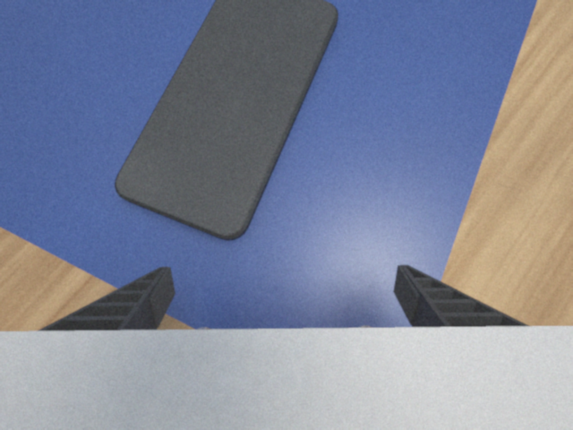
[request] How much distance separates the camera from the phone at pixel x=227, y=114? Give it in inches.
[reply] about 6.7 in
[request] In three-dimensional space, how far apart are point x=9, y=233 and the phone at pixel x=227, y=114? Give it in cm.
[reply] about 13.4 cm
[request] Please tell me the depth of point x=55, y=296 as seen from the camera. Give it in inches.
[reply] about 6.2 in
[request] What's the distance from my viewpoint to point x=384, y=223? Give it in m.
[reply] about 0.161 m
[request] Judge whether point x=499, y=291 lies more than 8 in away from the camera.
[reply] no
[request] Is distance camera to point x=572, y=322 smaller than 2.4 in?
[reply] no
